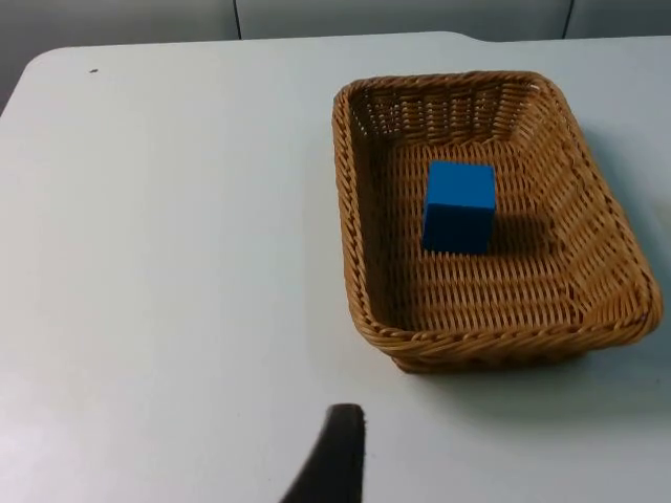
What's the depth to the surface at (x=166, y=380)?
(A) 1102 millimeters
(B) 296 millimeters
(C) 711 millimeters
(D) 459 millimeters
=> D
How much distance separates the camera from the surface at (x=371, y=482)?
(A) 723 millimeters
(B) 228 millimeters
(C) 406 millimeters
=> C
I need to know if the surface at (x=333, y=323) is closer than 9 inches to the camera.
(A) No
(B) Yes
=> A
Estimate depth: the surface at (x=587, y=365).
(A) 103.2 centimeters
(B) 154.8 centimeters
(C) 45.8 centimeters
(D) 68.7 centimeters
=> C
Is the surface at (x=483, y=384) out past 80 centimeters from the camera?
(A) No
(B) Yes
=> A
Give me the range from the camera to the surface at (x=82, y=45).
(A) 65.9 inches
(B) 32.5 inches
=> B
